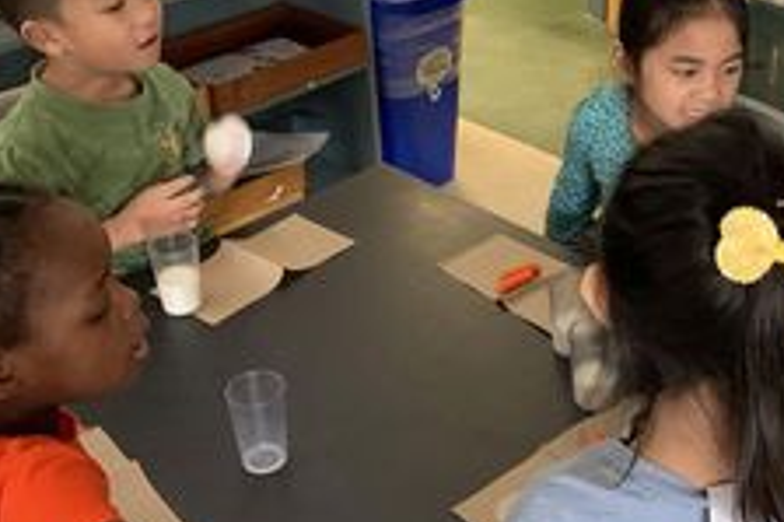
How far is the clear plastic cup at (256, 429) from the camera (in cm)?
135.7
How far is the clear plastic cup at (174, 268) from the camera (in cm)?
158.9
